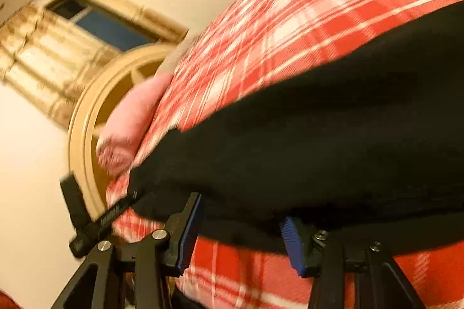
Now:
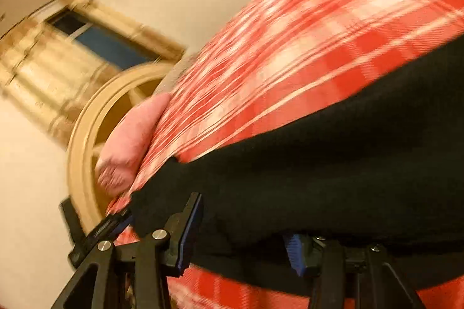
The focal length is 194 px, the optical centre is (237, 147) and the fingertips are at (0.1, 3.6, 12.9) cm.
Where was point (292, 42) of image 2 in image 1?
[295, 14]
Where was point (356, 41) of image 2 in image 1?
[358, 11]
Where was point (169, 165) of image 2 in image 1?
[170, 136]
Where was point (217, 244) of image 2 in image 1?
[214, 213]
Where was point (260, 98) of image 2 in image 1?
[264, 64]
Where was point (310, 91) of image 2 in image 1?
[313, 54]
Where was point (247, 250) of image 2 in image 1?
[245, 220]
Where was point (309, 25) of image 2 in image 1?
out of view
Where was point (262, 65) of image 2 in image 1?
[265, 36]
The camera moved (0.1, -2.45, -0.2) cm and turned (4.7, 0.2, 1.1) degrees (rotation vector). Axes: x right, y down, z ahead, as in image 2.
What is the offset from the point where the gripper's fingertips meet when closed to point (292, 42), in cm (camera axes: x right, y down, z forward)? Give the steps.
In image 1: (295, 14)
Lens distortion: too large to triangulate
Estimated depth ≈ 24.2 cm
Right of the camera ≈ 7.9 cm
Down from the camera ≈ -15.2 cm
Offset = (right, down, depth) - fingertips = (7.9, -15.2, 24.2) - (0.1, 3.6, 12.9) = (7.8, -18.8, 11.3) cm
Between the fingers? no
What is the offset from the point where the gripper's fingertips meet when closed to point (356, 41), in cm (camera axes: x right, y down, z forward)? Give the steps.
In image 1: (358, 11)
Lens distortion: too large to triangulate
Estimated depth ≈ 14.0 cm
Right of the camera ≈ 11.6 cm
Down from the camera ≈ -10.2 cm
Offset = (right, down, depth) - fingertips = (11.6, -10.2, 14.0) - (0.1, 3.6, 12.9) = (11.5, -13.8, 1.1) cm
Between the fingers? no
